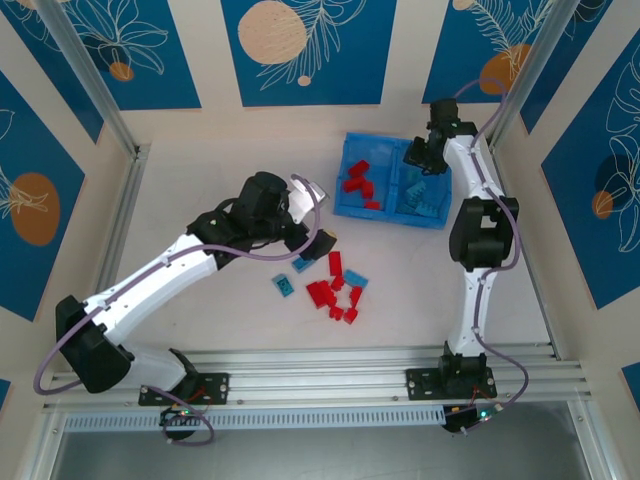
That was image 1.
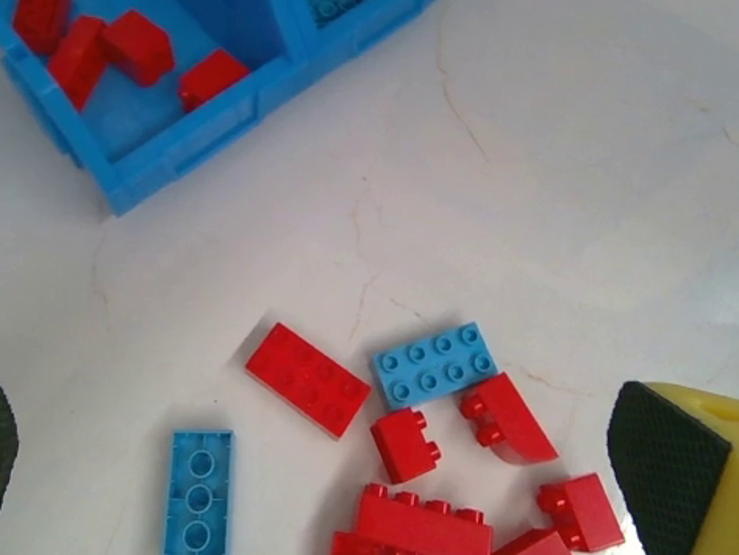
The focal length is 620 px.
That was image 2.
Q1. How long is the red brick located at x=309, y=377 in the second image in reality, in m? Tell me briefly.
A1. Approximately 0.063 m.

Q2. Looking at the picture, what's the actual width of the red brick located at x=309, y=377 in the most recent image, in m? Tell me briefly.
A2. The red brick located at x=309, y=377 in the most recent image: about 0.032 m.

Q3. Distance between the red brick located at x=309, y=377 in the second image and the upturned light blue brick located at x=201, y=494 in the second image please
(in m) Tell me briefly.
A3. Around 0.080 m, point to point.

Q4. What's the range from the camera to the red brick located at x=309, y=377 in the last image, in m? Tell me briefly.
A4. 0.332 m from the camera.

